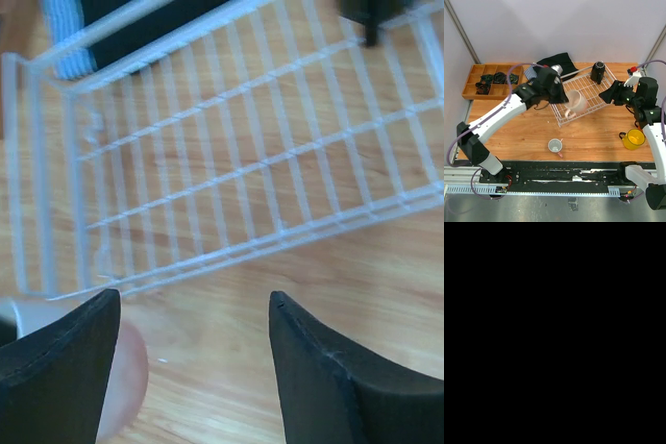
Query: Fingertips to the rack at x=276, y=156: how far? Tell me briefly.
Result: Measured from the fingertips, the rack at x=276, y=156 is 309 mm away.
